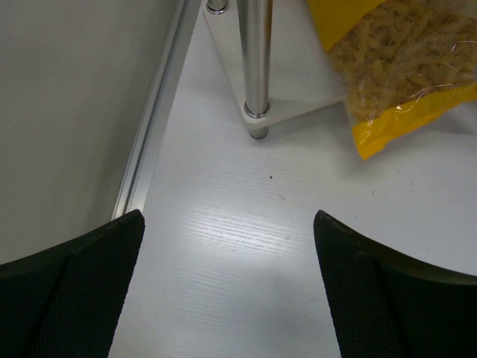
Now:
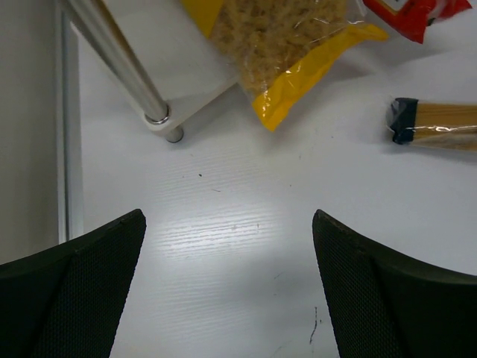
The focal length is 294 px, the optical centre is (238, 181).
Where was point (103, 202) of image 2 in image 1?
[174, 172]
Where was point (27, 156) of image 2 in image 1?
[120, 107]
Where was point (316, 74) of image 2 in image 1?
[425, 118]
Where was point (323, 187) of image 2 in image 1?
[387, 230]
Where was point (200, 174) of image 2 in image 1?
[270, 176]
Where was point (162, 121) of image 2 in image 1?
[258, 116]
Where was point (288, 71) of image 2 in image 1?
[398, 107]
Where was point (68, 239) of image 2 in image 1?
[132, 193]
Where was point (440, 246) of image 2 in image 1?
out of view
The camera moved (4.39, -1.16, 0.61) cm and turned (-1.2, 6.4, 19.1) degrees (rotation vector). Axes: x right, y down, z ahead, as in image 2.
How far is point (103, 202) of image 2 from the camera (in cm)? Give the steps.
In image 1: (174, 172)
Lens distortion: small
Without the rotation = (174, 172) rotated by (1.2, -6.4, -19.1) degrees = (139, 193)
Shift in x = 139 - 103 = 36 px
Pixels from centre = 139 - 238 = -99 px
Depth = (focal length * move right - pixels from centre * move ahead) / shift = (294 * 4.39 - (-99) * 0.61) / 36 = (1290.66 - (-60.39)) / 36 = 1351.05 / 36 = 37.5 cm
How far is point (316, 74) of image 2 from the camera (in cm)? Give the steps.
In image 1: (425, 118)
Lens distortion: small
Without the rotation = (425, 118) rotated by (1.2, -6.4, -19.1) degrees = (354, 66)
Shift in x = 354 - 316 = 38 px
Pixels from centre = 354 - 238 = 116 px
Depth = (focal length * move right - pixels from centre * move ahead) / shift = (294 * 4.39 - 116 * 0.61) / 38 = (1290.66 - 70.76) / 38 = 1219.9 / 38 = 32.1 cm
